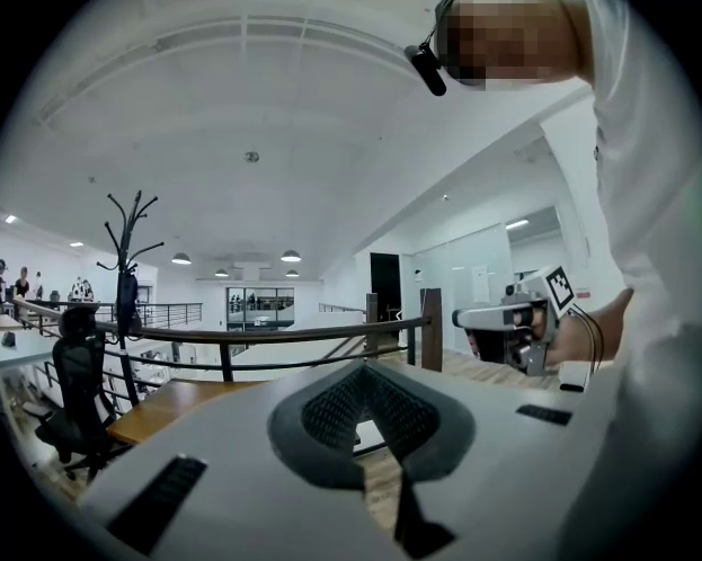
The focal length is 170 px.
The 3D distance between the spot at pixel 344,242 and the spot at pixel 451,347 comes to 10.9 feet.
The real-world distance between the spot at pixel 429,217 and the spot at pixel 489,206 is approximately 4.6 feet.
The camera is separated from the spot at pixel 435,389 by 0.2 feet.
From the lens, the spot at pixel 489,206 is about 7.8 feet away.
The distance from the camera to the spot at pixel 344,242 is 12.3 feet.
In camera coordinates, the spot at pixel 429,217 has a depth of 11.9 feet.
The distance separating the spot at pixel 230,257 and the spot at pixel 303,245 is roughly 10.2 feet.
